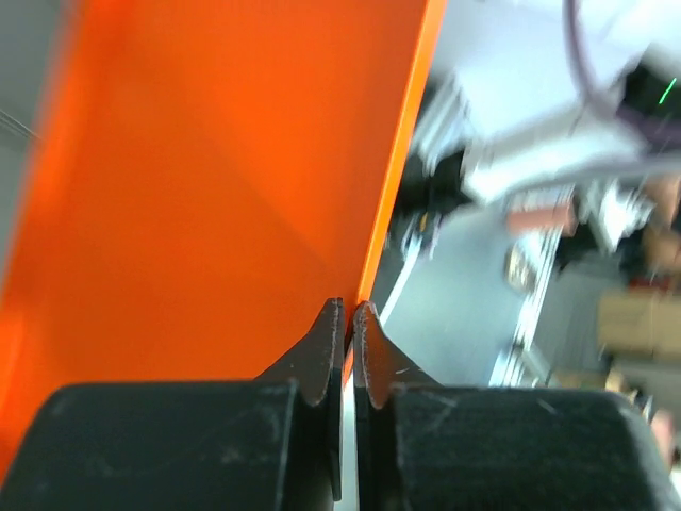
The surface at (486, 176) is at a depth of 51.1 centimeters.
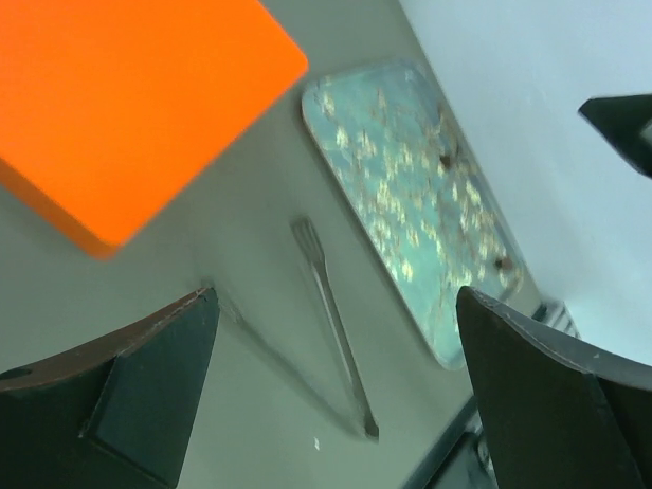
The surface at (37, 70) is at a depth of 31.8 centimeters.
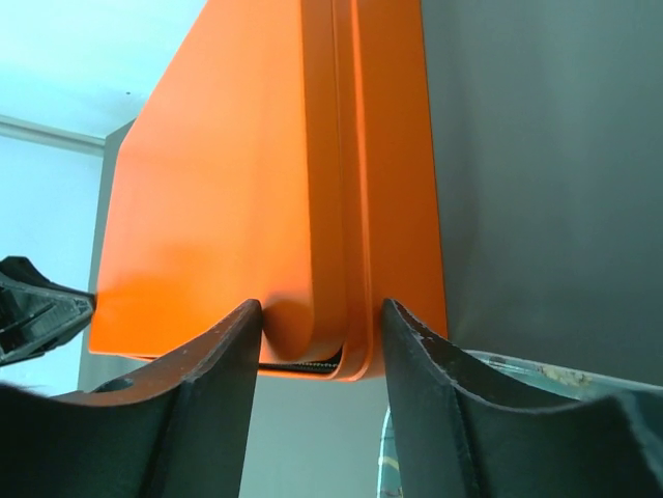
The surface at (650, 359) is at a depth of 12.3 centimeters.
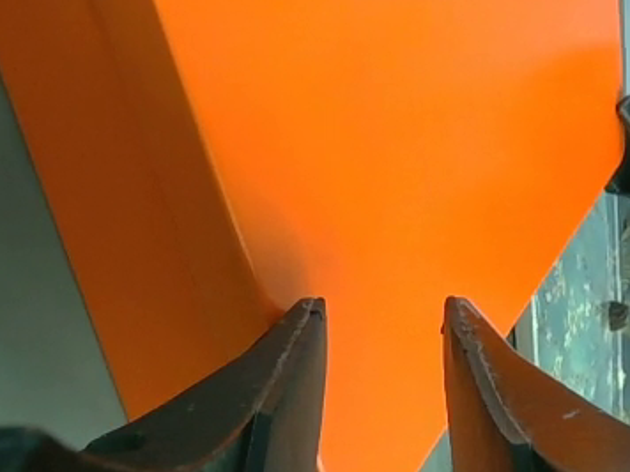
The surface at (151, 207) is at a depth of 15.0 centimeters.
